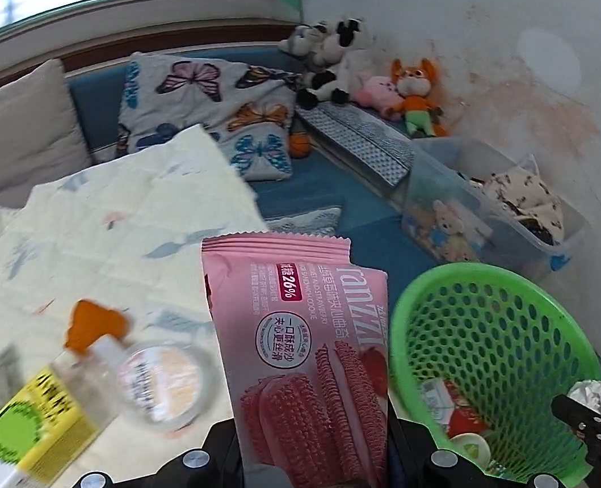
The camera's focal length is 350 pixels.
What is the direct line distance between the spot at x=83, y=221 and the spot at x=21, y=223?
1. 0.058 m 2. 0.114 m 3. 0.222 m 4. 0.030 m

2.

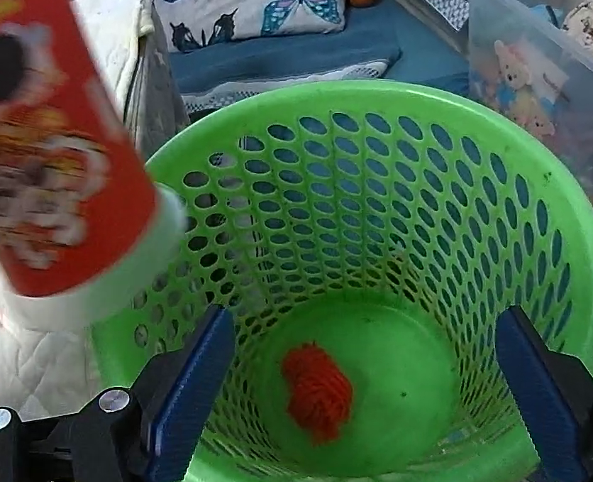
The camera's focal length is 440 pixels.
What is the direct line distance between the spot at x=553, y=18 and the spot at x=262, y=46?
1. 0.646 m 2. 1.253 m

1.

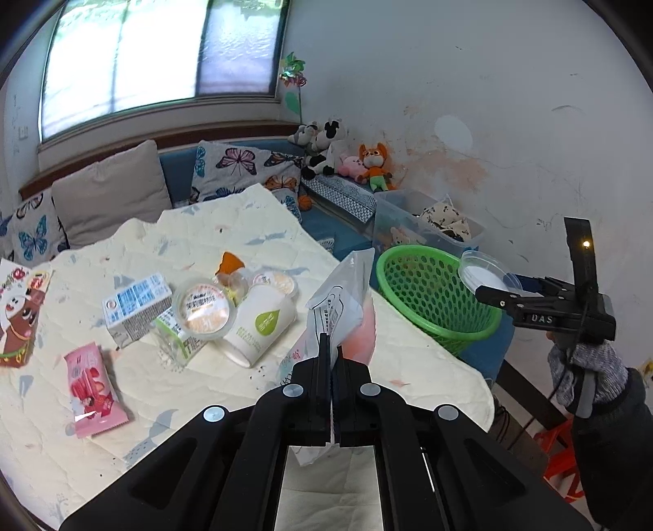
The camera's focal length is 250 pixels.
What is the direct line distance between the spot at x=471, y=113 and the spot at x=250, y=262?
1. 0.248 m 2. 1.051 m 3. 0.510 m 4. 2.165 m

2.

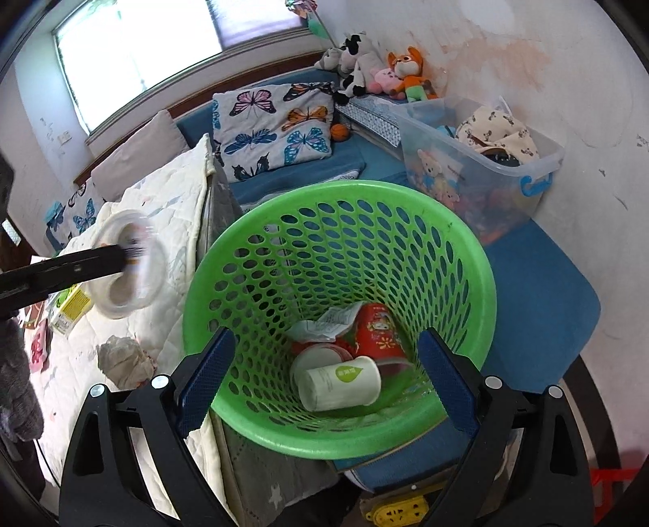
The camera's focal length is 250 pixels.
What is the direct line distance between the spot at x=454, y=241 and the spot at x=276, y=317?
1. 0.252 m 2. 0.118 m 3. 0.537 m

1.

